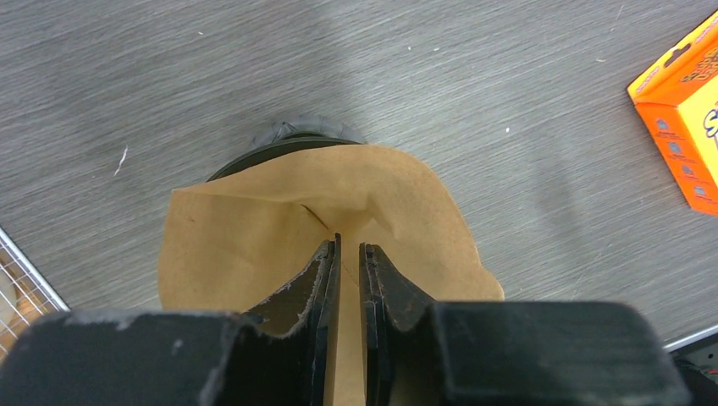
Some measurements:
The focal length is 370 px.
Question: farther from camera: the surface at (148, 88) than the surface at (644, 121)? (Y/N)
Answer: N

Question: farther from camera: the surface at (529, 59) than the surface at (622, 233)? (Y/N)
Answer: N

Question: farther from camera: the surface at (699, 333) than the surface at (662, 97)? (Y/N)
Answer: Y

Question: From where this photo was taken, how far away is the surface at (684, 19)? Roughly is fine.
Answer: 305 millimetres

